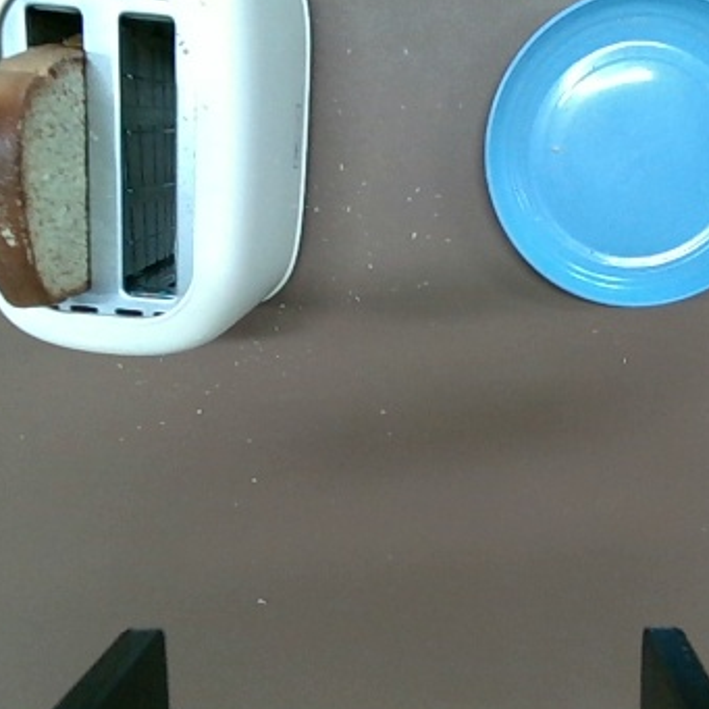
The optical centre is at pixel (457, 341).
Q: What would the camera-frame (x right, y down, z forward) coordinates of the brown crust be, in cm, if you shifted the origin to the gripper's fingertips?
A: (-16.3, -15.8, 14.2)
